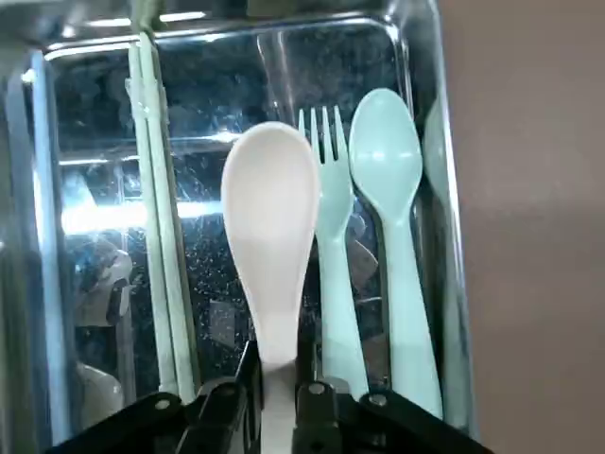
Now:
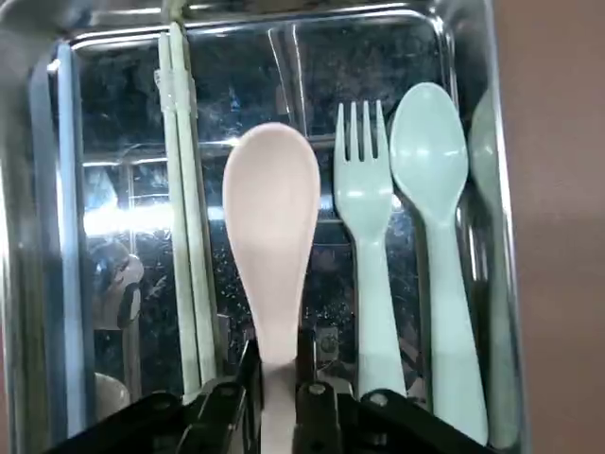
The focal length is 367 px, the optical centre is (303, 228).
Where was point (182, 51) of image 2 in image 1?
[152, 60]
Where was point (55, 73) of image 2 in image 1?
[29, 82]
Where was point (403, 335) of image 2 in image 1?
[364, 326]
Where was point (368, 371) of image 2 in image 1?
[331, 360]
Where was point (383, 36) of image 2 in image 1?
[343, 44]
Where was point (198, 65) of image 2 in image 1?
[168, 73]
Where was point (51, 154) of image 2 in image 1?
[28, 162]
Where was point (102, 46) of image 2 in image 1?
[75, 56]
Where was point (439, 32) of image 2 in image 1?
[394, 40]
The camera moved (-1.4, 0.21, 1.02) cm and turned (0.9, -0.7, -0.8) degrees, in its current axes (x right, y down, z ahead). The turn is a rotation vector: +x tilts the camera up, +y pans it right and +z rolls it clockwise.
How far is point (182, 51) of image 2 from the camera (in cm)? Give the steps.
Match in image 1: (152, 60)
Lens distortion: small
Without the rotation = (152, 60) rotated by (-0.9, 0.7, 0.8) degrees = (161, 66)
Shift in x = 161 - 182 = -21 px
Pixels from centre = 161 - 303 = -142 px
Depth = (focal length * move right - pixels from centre * move ahead) / shift = (367 * (-1.4) - (-142) * 1.02) / (-21) = (-513.8 - (-144.84)) / (-21) = -368.96 / (-21) = 17.6 cm
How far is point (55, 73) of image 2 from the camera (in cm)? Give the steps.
Match in image 1: (29, 82)
Lens distortion: small
Without the rotation = (29, 82) rotated by (-0.9, 0.7, 0.8) degrees = (40, 86)
Shift in x = 40 - 55 = -15 px
Pixels from centre = 40 - 303 = -263 px
Depth = (focal length * move right - pixels from centre * move ahead) / shift = (367 * (-1.4) - (-263) * 1.02) / (-15) = (-513.8 - (-268.26)) / (-15) = -245.54 / (-15) = 16.4 cm
